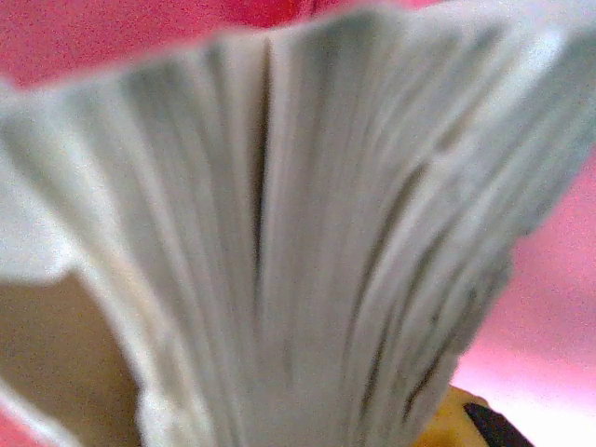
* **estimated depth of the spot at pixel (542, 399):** 16.5 centimetres
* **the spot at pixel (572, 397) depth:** 15.4 centimetres
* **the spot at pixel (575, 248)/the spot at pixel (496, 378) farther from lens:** The spot at pixel (496, 378)
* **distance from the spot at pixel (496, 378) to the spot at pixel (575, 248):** 7.7 centimetres
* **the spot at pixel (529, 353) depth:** 17.1 centimetres
